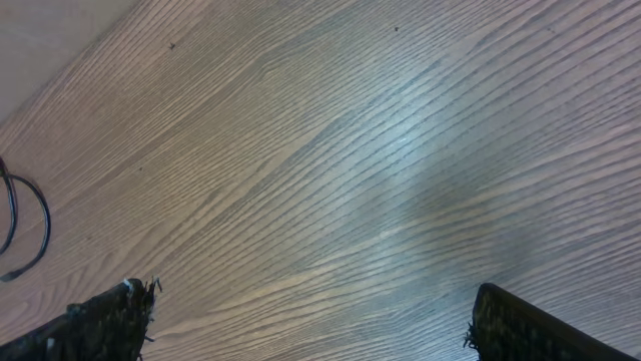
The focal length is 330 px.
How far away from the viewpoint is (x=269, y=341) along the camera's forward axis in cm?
35.2

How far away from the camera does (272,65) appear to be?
0.344 m

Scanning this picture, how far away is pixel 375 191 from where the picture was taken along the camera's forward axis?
1.029 feet

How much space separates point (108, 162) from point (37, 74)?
6.30 inches

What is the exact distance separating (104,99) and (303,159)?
0.286 meters

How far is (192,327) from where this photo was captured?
38.2 cm

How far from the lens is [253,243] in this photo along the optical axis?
0.355 m

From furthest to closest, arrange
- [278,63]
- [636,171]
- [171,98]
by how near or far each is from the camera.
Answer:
[171,98] > [278,63] > [636,171]

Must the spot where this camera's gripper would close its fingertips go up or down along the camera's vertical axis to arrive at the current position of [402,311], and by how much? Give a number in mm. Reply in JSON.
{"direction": "down", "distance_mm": 92}

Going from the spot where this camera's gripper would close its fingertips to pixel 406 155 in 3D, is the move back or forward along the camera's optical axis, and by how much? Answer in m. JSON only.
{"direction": "forward", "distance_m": 0.209}

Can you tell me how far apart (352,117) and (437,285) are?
0.177 m

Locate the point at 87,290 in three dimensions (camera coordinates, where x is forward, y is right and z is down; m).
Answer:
(0.434, -0.310, 0.150)

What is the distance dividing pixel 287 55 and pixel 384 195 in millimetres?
174

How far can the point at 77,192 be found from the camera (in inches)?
17.13

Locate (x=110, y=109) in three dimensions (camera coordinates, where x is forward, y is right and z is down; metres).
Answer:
(0.414, -0.266, -0.088)

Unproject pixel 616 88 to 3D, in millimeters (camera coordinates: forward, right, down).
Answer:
(254, 236, -71)

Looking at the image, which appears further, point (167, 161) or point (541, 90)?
point (167, 161)

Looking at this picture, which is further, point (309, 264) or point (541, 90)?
point (309, 264)

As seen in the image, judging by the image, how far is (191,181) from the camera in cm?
37.8

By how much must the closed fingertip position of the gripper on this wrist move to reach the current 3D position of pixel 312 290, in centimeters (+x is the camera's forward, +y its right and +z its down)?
(24.1, -0.5, 8.0)

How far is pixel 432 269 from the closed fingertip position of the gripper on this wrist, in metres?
0.236

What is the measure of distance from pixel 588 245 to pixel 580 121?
10.1 centimetres

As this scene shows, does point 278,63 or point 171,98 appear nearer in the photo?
point 278,63

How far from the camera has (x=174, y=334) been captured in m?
0.390

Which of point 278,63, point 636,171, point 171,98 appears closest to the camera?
point 636,171

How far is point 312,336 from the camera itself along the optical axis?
0.337 m

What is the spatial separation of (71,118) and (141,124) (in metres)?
0.122
